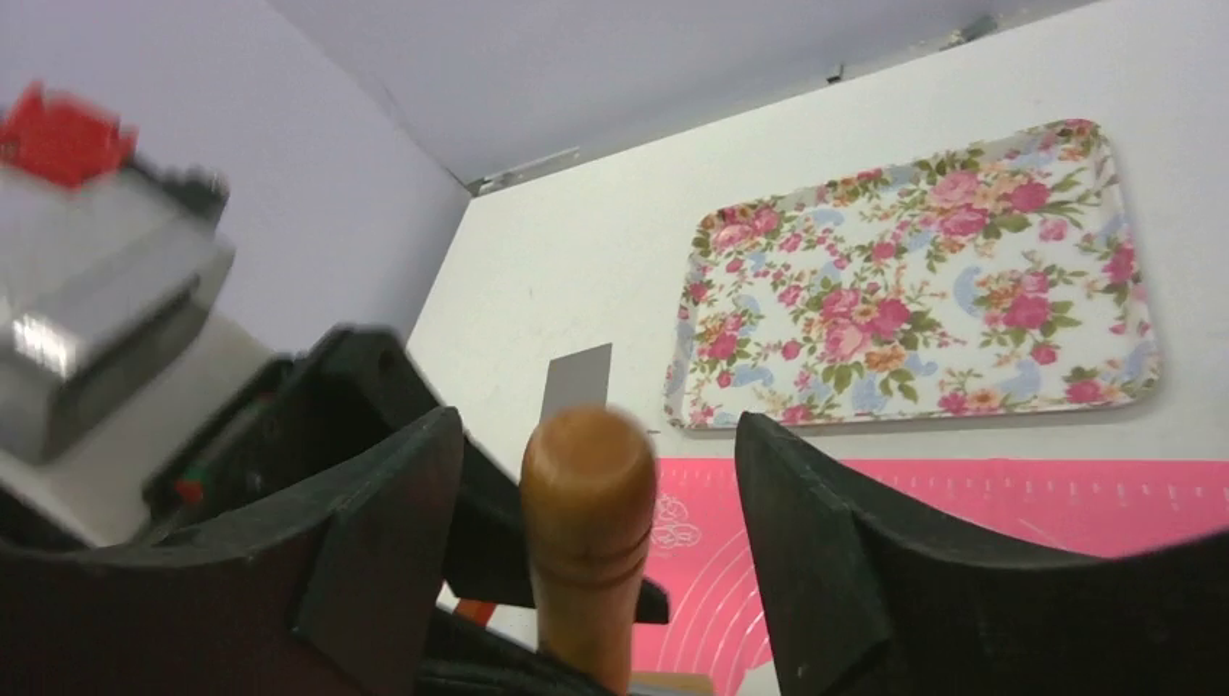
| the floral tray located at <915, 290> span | 0.298 metres |
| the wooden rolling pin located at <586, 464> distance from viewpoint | 0.120 metres |
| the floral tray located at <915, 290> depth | 0.424 metres |
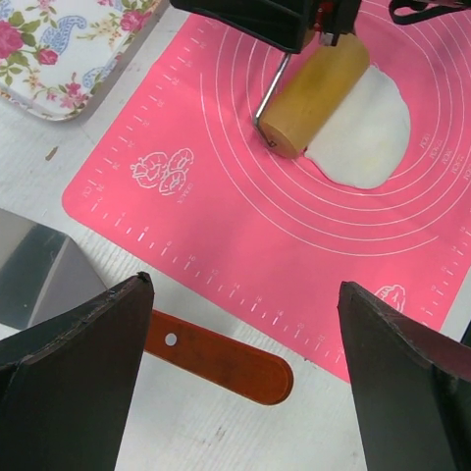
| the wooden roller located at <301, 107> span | 0.097 metres |
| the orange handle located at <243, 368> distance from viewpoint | 0.224 metres |
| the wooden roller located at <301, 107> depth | 0.299 metres |
